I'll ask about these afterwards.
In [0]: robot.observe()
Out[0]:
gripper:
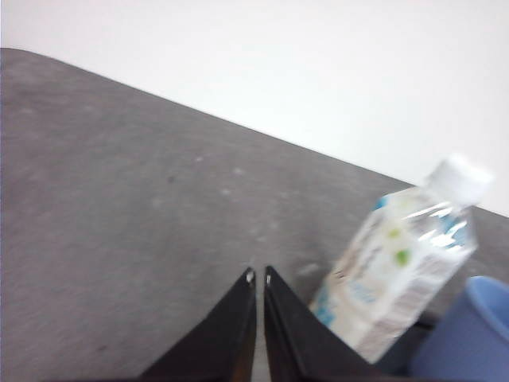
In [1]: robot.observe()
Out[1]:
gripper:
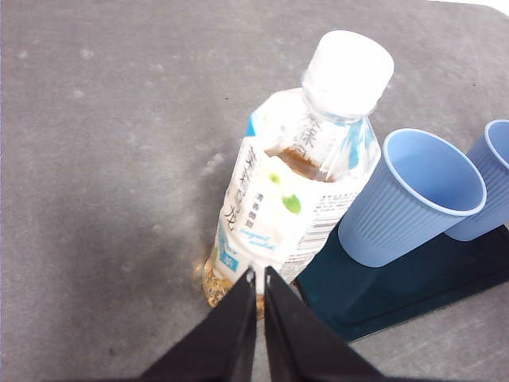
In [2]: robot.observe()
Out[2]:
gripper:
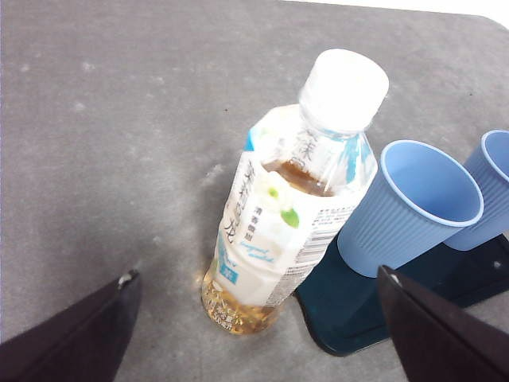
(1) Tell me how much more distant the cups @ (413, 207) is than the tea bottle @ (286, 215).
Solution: Approximately 8.5 cm
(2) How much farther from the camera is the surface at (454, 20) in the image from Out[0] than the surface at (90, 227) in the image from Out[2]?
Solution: 33.5 cm
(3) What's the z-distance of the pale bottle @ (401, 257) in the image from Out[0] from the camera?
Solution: Approximately 22.6 cm
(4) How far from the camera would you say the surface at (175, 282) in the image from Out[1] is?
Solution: Approximately 28.2 cm
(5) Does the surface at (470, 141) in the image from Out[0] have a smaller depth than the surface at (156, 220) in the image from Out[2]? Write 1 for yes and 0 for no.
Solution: 0
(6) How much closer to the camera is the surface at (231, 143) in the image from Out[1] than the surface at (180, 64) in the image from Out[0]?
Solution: 27.4 cm
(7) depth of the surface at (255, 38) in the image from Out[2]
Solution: Approximately 56.1 cm
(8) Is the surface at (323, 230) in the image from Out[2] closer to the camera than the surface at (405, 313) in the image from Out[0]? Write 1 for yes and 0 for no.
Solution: 1
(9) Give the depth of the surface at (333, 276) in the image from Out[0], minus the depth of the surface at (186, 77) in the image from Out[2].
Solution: -17.9 cm
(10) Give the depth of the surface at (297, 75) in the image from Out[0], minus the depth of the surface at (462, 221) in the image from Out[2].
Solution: 40.8 cm
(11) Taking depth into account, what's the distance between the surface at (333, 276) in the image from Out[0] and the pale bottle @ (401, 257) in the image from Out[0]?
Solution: Approximately 6.5 cm
